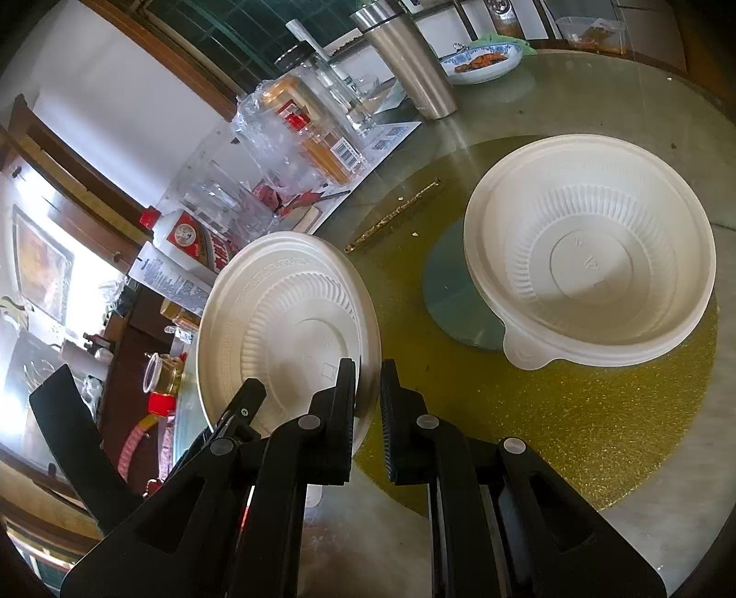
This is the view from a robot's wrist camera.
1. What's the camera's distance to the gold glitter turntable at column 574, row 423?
10.7 centimetres.
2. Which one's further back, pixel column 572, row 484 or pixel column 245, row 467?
Pixel column 572, row 484.
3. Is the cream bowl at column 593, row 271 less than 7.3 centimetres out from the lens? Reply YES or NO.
NO.
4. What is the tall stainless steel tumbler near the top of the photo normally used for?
Holding drinks
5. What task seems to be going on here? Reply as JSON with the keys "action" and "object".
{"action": "picking up or moving", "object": "disposable bowl"}
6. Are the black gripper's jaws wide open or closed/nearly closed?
Nearly closed
